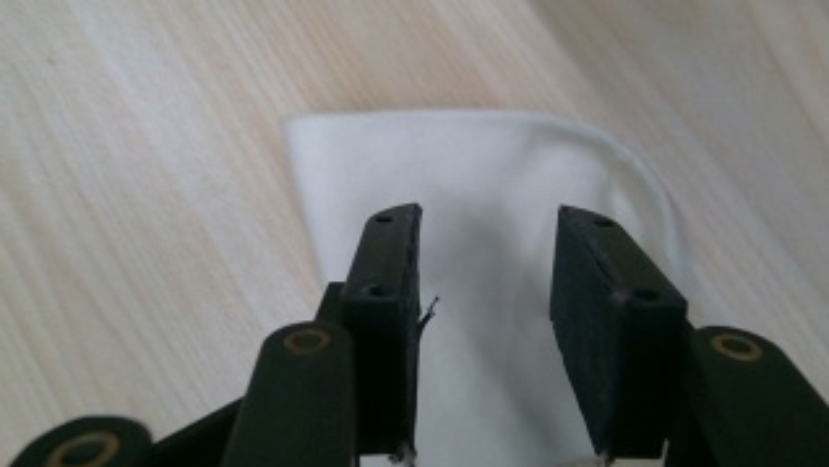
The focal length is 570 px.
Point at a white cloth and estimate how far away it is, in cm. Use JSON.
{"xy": [488, 165], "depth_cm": 14.3}
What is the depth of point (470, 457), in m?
0.14
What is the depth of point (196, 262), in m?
0.14
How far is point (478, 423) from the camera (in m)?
0.14
